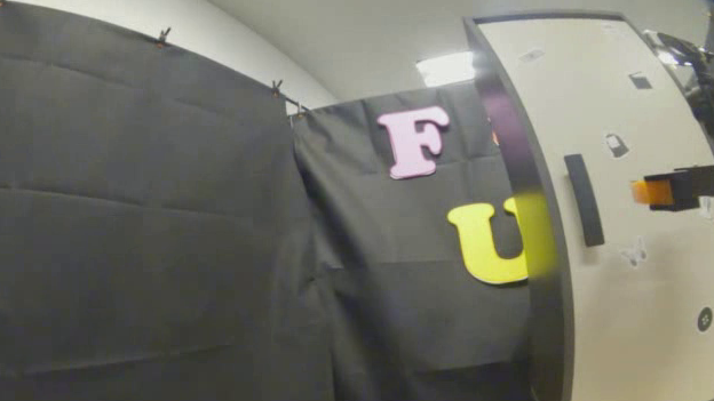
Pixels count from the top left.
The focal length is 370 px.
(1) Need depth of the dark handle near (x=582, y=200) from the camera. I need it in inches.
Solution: 20.0 inches
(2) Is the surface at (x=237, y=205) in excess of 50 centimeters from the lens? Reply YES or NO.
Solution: YES
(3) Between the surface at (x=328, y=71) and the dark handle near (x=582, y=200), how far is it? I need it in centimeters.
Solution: 358.5 centimeters
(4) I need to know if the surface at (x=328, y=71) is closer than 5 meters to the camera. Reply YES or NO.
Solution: YES
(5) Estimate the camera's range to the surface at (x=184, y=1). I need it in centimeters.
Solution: 206.1 centimeters
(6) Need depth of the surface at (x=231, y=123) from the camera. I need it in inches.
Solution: 50.6 inches
